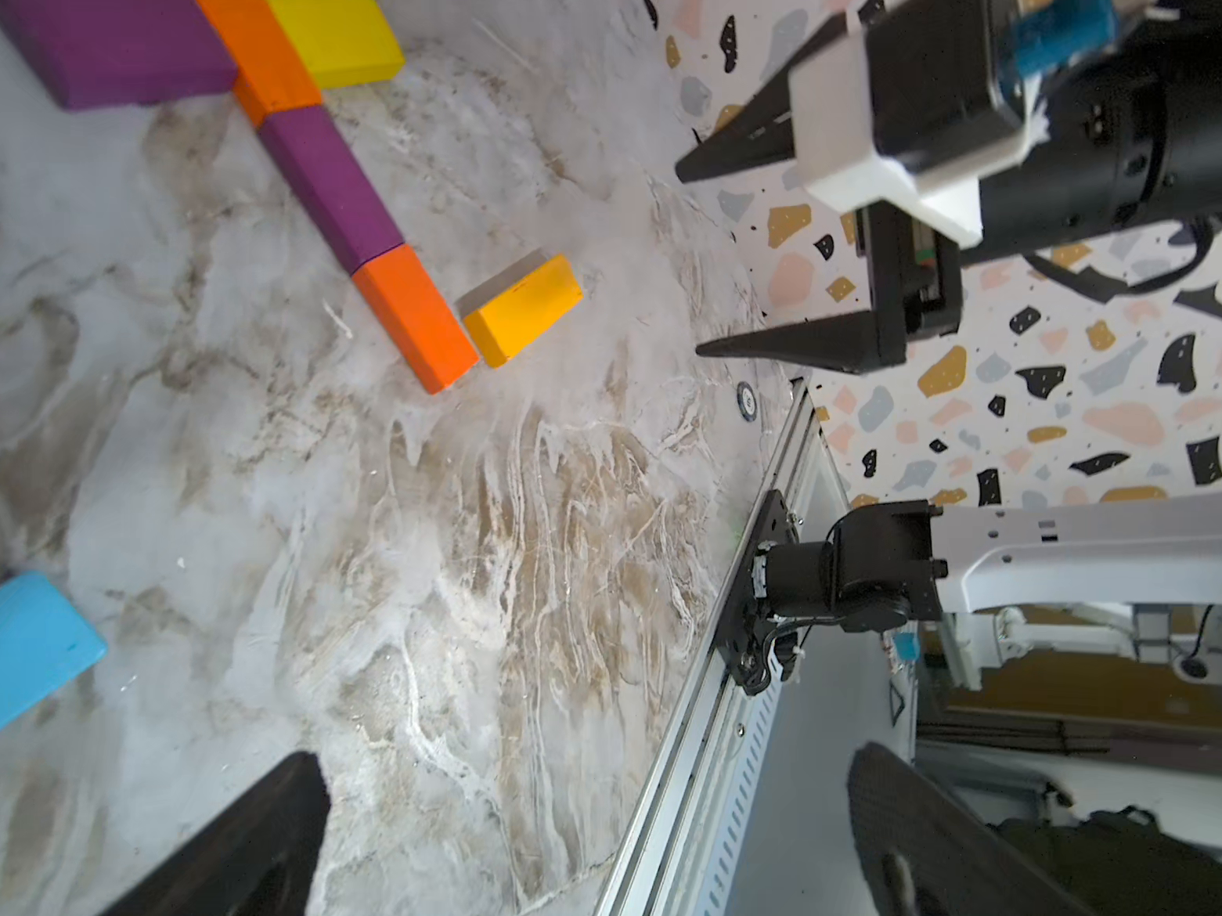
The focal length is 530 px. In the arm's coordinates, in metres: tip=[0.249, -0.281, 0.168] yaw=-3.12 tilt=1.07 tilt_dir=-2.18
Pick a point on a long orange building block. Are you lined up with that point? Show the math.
Long orange building block: at (275, 86)
Going straight down, the gripper lands at: (283, 716)
Error right in the picture ≈ -0.048 m
Error up in the picture ≈ 0.224 m
Picture right, in the arm's axes = (cos(yaw), sin(yaw)) = (cos(-3.12), sin(-3.12)) = (-1.000, -0.022)
Picture up, in the arm's axes = (-sin(yaw), cos(yaw)) = (0.022, -1.000)
Move = error right × picture right + error up × picture up = -0.048 × (-1.000, -0.022) + 0.224 × (0.022, -1.000) = (0.053, -0.223) m
Goal = tip + move = (0.249, -0.281) + (0.053, -0.223) = (0.302, -0.504) m
Length of the move = √(0.053² + (-0.223)²) = 0.229 m
Lined up (within 0.02 m)? 0.229 ≥ 0.02, so no
